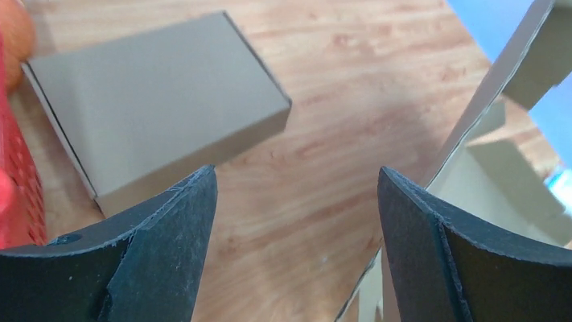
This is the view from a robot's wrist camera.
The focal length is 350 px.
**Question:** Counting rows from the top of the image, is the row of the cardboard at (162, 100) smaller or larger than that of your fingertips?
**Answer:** smaller

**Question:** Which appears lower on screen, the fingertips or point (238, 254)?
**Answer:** point (238, 254)

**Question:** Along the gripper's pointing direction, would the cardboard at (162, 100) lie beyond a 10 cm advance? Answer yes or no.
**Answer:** yes

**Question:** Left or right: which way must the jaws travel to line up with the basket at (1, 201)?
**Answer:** left

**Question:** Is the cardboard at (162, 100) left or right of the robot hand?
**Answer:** left

